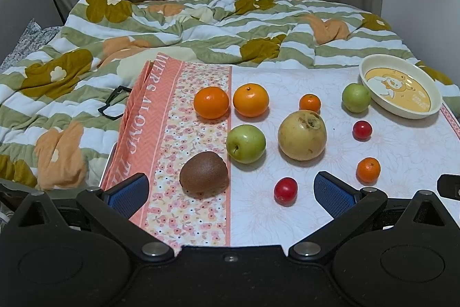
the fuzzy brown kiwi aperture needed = 6.3 cm.
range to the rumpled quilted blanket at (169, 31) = 103.4 cm.
